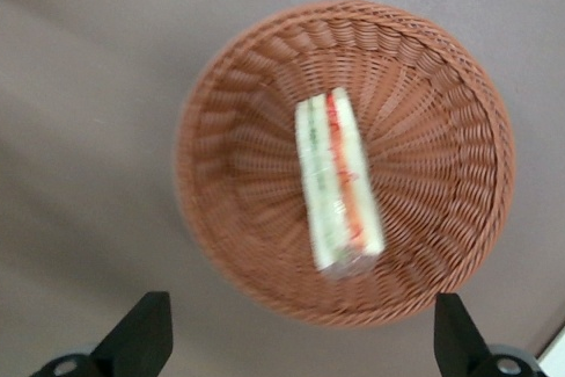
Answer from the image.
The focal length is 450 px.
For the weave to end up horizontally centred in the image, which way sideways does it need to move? left
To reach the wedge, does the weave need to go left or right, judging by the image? left
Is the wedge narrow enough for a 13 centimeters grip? yep
